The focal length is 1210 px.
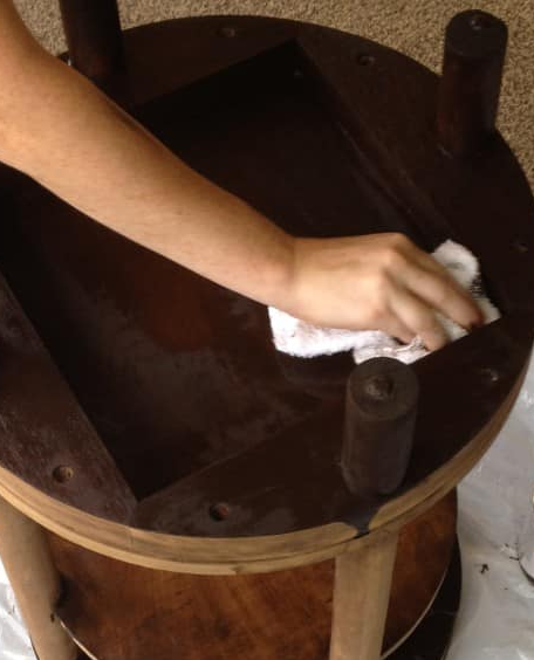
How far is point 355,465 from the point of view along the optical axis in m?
0.54

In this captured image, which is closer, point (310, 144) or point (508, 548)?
point (310, 144)

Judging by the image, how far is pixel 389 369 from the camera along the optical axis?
0.50 m

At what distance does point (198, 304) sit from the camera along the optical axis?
70cm

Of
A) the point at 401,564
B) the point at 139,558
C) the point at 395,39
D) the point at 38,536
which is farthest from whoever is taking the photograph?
the point at 395,39

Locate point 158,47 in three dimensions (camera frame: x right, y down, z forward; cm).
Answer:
(-7, -18, 75)

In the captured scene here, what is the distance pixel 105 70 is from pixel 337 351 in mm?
226

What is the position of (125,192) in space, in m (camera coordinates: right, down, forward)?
(-0.06, -0.06, 0.55)

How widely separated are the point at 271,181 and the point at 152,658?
0.32 metres

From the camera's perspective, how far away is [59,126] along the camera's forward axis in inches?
20.4

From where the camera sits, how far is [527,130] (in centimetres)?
119

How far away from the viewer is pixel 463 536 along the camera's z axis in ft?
3.16

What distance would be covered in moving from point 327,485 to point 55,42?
0.83 metres

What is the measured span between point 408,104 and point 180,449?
25 cm

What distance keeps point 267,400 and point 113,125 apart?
189mm

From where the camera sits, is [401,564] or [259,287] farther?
[401,564]

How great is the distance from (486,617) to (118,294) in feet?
1.35

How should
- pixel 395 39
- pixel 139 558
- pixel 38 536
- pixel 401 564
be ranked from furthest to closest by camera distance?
pixel 395 39 > pixel 401 564 > pixel 38 536 > pixel 139 558

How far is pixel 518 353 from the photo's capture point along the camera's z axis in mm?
611

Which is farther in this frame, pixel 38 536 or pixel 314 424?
pixel 38 536

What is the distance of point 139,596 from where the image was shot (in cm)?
82

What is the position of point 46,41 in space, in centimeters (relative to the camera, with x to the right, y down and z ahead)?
(-23, -31, 127)

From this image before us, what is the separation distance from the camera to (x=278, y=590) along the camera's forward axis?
0.83m
